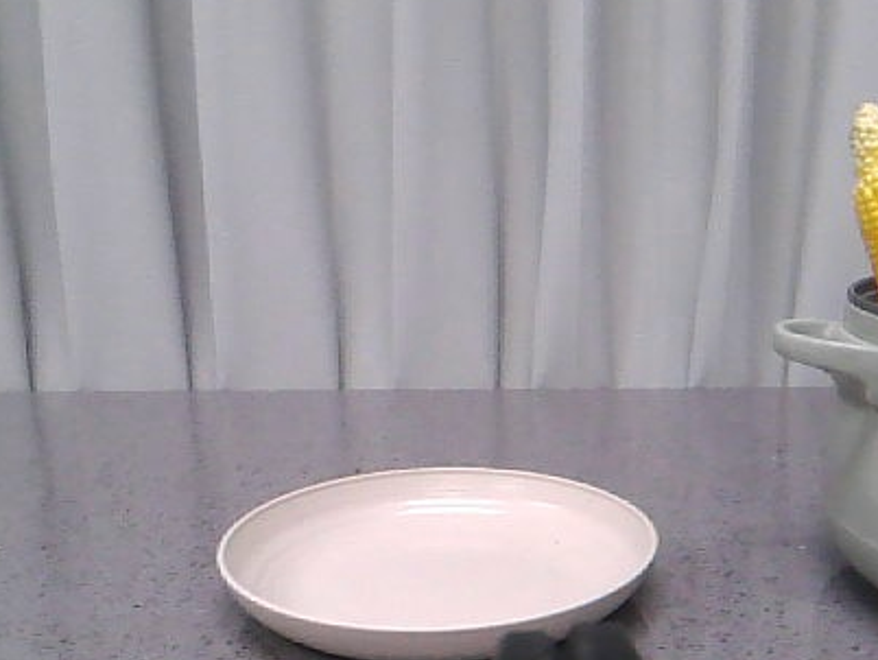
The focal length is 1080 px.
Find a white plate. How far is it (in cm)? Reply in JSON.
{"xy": [405, 567], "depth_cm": 50.3}
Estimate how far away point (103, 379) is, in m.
0.867
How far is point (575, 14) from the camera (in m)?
0.796
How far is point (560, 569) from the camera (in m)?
0.501
